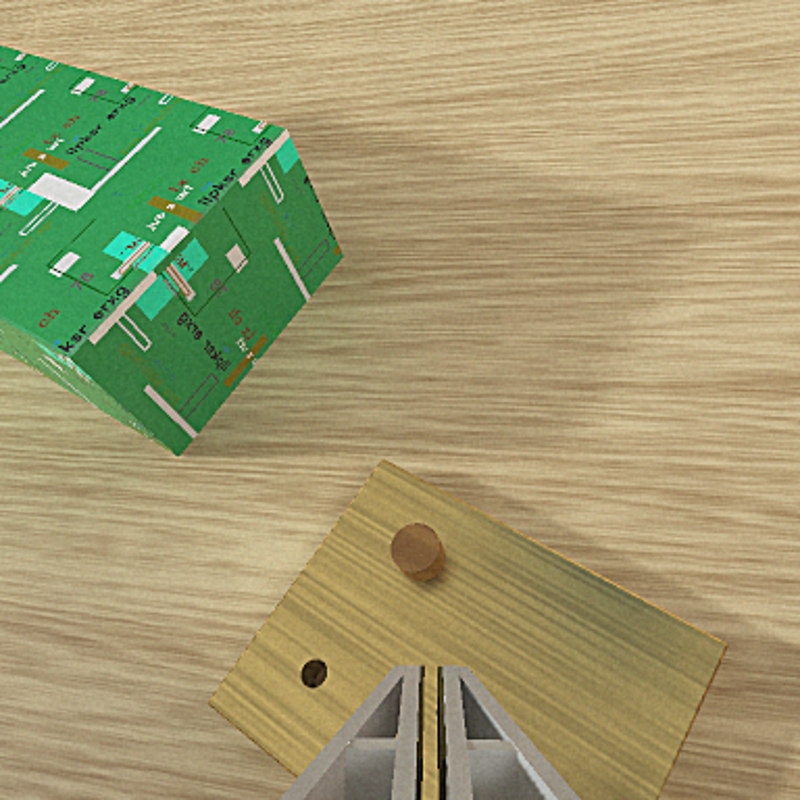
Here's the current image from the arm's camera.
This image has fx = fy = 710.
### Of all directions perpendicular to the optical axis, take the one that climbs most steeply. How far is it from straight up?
56 deg

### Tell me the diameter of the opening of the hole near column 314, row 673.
0.6 cm

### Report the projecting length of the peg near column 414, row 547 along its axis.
0.7 cm

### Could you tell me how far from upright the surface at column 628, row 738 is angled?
90 deg

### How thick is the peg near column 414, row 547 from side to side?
1.1 cm

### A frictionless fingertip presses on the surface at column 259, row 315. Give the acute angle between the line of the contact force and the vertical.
90 deg

